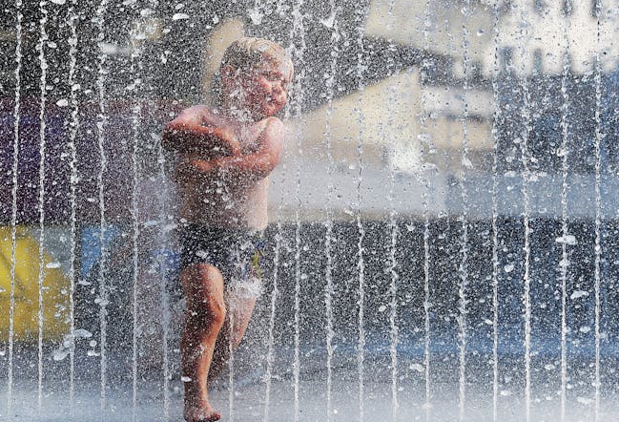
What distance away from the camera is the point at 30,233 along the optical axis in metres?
10.9

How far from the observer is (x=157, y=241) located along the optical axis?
28.2ft

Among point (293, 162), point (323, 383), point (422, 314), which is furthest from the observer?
point (422, 314)

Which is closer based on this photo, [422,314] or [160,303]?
[160,303]

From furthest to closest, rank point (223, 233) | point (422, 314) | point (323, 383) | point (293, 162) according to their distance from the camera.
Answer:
point (422, 314) > point (293, 162) > point (323, 383) > point (223, 233)

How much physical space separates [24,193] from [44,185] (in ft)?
0.71

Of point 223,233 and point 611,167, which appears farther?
point 611,167

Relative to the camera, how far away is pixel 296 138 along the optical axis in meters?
9.32

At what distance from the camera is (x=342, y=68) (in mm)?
9433

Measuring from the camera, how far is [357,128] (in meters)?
9.71

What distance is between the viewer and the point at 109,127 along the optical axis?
375 inches

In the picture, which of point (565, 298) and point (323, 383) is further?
point (565, 298)

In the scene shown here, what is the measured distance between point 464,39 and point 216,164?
3919 mm

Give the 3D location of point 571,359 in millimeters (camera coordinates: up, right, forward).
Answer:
(-920, 1626, 9765)

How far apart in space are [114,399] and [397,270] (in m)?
3.47

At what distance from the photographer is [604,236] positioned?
12120mm

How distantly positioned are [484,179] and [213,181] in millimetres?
4602

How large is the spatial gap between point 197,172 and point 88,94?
11.8 ft

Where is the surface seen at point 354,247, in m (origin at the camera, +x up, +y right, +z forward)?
(-0.24, 0.29, 10.22)

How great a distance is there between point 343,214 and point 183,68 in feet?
4.73

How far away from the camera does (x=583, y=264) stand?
1242 centimetres

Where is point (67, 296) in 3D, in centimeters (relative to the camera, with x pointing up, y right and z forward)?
(-58, -163, 1061)

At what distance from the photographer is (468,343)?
1080cm
